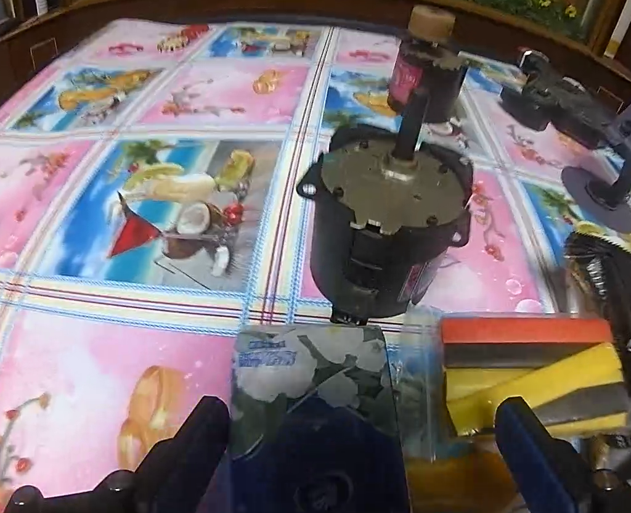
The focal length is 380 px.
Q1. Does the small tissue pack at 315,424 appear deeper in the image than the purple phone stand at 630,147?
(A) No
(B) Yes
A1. (A) No

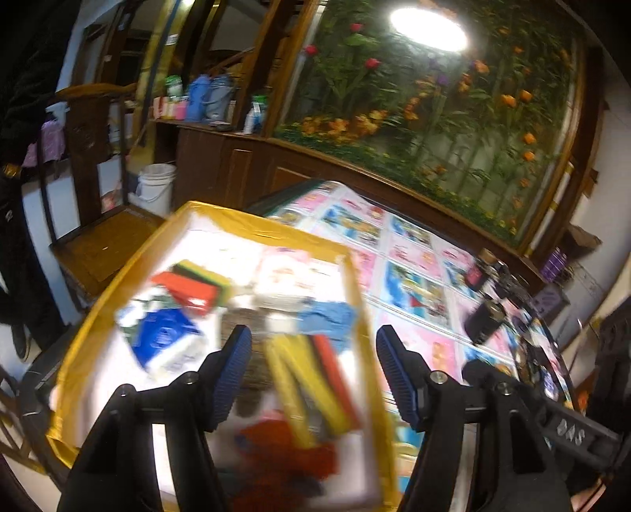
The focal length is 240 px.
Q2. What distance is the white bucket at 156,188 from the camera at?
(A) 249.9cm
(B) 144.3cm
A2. (B) 144.3cm

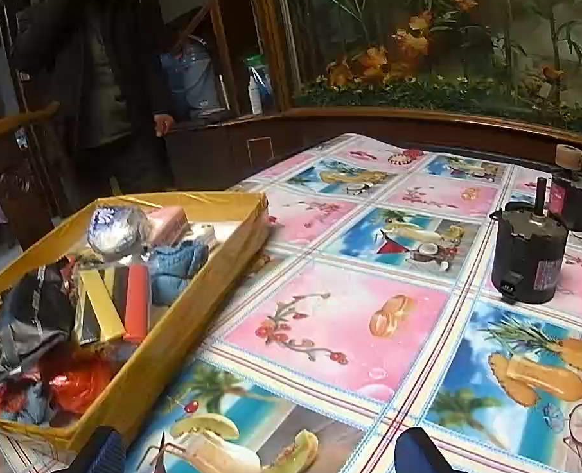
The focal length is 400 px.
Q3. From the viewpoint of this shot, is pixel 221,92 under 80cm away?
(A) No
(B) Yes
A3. (A) No

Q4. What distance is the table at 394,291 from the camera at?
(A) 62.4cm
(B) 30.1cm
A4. (B) 30.1cm

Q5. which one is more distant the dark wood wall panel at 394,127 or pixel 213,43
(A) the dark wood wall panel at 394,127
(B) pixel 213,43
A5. (B) pixel 213,43

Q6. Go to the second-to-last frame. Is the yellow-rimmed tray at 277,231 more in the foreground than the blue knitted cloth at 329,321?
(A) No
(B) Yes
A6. (A) No

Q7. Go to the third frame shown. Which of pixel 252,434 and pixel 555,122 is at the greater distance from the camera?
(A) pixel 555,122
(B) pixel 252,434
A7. (A) pixel 555,122

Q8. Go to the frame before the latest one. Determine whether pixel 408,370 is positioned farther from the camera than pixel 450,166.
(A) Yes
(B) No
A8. (B) No

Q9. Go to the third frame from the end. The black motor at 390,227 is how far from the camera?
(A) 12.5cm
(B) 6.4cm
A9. (A) 12.5cm

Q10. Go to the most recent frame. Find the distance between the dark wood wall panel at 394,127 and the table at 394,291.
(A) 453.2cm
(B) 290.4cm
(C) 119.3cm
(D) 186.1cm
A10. (C) 119.3cm

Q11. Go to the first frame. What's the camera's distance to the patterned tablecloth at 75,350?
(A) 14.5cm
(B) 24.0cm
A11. (A) 14.5cm

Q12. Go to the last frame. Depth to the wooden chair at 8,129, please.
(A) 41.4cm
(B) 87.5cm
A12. (B) 87.5cm

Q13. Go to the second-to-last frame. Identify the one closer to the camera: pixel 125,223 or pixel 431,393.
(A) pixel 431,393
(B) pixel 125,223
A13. (A) pixel 431,393

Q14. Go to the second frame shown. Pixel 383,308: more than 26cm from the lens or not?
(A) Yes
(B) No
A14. (A) Yes

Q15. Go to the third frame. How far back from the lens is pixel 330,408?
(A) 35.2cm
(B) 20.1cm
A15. (B) 20.1cm

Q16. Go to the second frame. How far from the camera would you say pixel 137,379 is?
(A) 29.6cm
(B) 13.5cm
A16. (B) 13.5cm

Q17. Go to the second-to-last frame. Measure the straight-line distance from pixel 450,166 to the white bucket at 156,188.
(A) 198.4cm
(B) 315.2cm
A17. (A) 198.4cm

